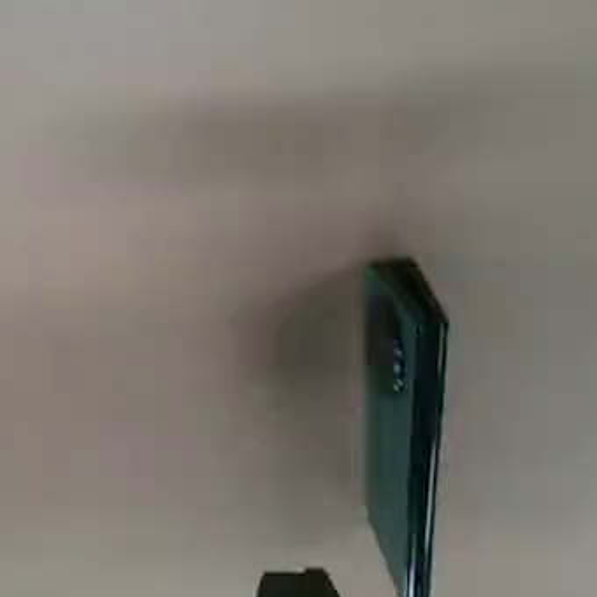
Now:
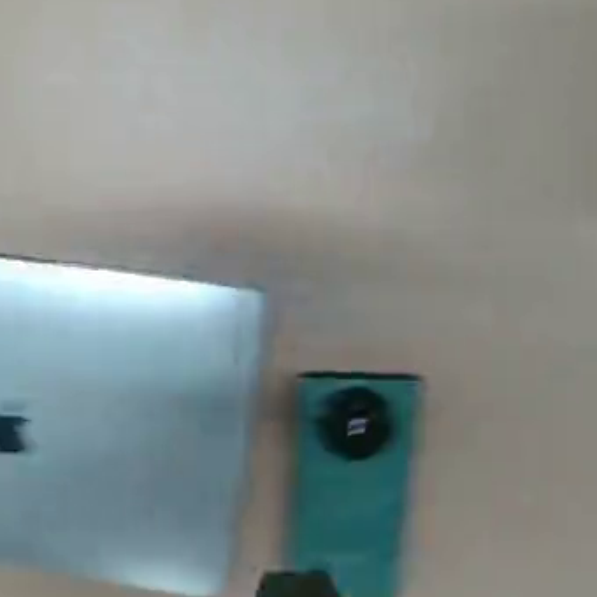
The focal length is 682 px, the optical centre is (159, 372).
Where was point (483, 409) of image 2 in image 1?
out of view
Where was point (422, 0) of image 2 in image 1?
out of view
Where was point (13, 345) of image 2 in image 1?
out of view
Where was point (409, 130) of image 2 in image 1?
out of view
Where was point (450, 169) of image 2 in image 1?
out of view
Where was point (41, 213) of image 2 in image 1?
out of view
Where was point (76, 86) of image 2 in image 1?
out of view
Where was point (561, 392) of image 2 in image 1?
out of view
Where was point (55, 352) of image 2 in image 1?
out of view
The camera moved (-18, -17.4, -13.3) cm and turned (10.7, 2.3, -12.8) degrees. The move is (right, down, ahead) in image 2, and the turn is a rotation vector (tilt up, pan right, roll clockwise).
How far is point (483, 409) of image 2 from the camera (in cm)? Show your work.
Match in image 1: out of view, so can't triangulate
Depth by eye ~ 40.3 cm
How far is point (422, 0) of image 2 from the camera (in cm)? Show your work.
Match in image 1: out of view, so can't triangulate
Depth by eye ~ 34.5 cm
